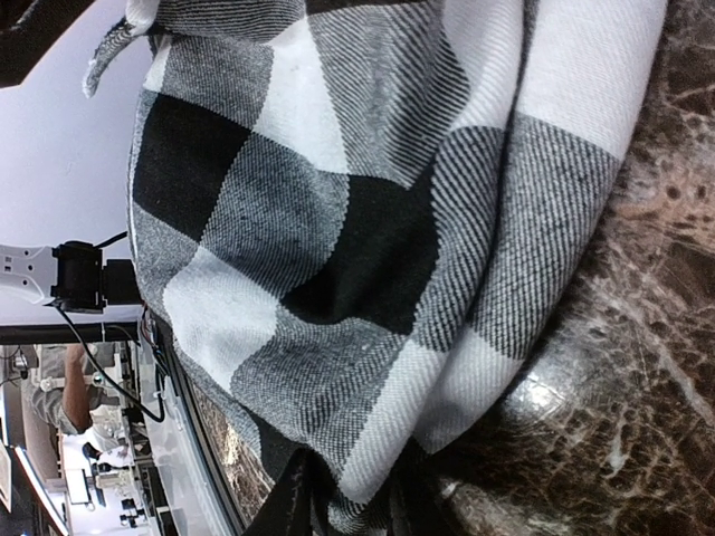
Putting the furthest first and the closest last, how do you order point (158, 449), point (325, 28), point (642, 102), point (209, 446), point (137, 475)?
point (137, 475) → point (158, 449) → point (209, 446) → point (325, 28) → point (642, 102)

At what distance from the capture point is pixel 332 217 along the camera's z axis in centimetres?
8.1

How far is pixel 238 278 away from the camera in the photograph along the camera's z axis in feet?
0.313

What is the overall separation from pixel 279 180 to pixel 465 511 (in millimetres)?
92

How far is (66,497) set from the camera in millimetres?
2292

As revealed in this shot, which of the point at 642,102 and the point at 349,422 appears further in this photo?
the point at 349,422

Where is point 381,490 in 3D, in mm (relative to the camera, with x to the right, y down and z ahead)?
(7, 46, 71)

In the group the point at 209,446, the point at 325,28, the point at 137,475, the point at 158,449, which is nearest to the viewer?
the point at 325,28

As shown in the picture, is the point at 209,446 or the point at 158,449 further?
the point at 158,449

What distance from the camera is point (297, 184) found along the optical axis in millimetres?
87

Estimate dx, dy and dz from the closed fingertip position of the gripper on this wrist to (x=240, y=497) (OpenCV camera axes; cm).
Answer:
(-6.9, 9.6, 11.8)

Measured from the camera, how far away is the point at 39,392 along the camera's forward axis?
1.003 metres

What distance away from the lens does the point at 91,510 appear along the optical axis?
2.335 metres

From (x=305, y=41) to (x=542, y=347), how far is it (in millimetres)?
80

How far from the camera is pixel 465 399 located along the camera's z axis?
0.067m

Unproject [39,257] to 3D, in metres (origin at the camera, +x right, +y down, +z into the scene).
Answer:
(-0.361, -0.014, 0.349)

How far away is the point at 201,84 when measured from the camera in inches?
3.74

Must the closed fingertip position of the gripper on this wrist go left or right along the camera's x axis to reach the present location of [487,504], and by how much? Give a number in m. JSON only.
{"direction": "right", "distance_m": 0.031}

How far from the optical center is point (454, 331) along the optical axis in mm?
62

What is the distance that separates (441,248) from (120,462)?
3667 millimetres

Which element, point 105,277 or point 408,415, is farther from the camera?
point 105,277

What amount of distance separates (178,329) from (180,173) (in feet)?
0.155

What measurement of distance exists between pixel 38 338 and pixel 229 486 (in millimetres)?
651

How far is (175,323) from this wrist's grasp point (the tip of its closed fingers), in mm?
66

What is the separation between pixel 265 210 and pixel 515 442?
3.08 inches

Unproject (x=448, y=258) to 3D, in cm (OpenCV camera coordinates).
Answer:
(1.6, -0.2, 6.0)

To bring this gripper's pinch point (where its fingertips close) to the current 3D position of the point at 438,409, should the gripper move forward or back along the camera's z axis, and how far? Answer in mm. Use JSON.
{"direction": "back", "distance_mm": 23}
